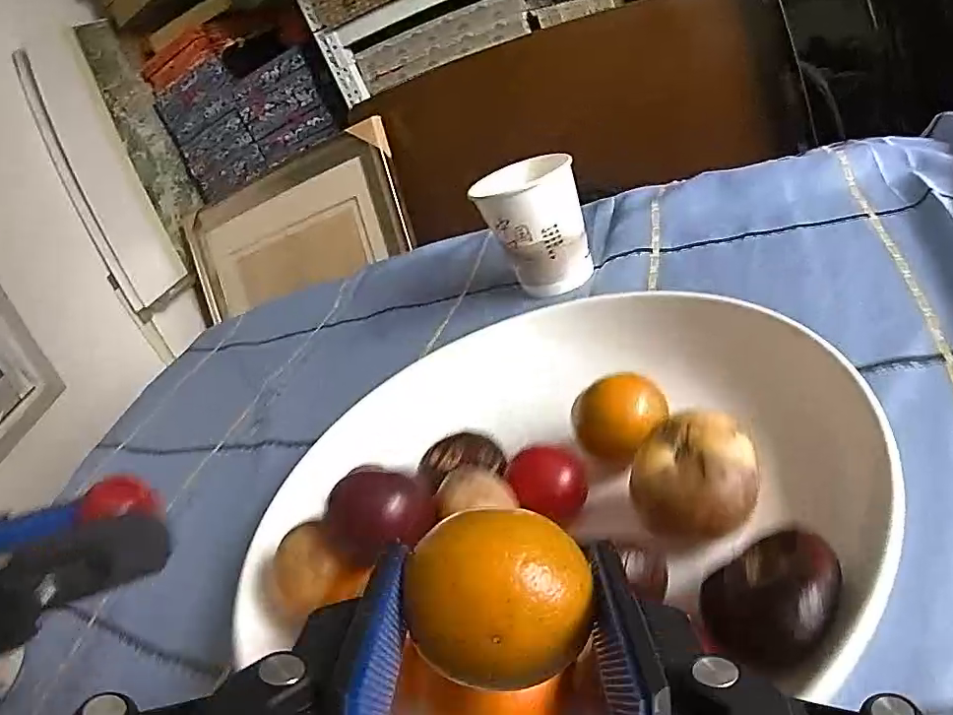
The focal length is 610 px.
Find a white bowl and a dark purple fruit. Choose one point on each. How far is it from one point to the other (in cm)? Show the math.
White bowl: pixel (510, 378), depth ~ 31.5 cm
Dark purple fruit: pixel (461, 449), depth ~ 26.2 cm
Difference across the image ~ 4.0 cm
Depth difference = 31.5 - 26.2 = 5.3 cm
Distance = sqrt(difference across the image**2 + depth difference**2) = sqrt(4.0**2 + 5.3**2) = 6.6 cm
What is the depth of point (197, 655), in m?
0.258
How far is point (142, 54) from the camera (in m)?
1.321
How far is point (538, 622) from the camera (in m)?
0.101
